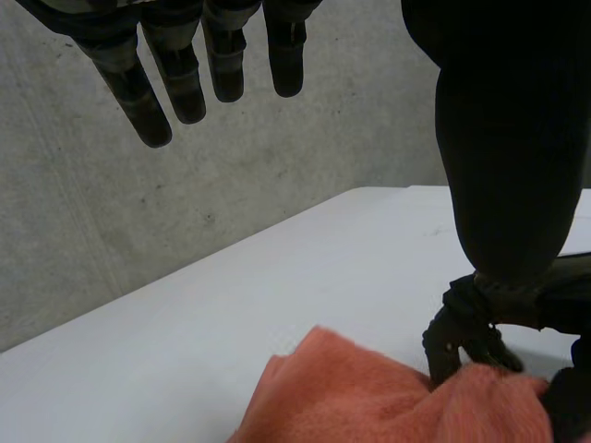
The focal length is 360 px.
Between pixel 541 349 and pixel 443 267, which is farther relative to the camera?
pixel 443 267

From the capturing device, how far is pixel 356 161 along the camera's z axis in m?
1.012

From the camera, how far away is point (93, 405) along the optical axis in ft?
1.241

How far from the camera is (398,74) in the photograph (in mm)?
1085

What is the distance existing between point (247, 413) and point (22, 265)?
48.8cm

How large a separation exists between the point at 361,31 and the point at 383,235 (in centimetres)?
64.4

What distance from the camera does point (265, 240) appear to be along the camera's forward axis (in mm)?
767

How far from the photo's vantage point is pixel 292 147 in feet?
2.859

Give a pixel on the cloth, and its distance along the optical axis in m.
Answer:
(369, 398), 0.275 m

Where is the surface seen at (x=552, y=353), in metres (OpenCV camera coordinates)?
(0.217, 0.109, 0.304)

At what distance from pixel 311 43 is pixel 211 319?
2.309ft

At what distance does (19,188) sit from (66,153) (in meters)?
0.087

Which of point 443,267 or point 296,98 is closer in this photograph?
point 443,267

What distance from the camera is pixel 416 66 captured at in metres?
1.135

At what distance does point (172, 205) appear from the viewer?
0.707 meters

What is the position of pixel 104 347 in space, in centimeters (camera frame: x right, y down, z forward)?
(-26.2, 16.8, 49.2)

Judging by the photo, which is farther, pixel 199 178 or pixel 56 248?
pixel 199 178

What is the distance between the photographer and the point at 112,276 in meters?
0.652
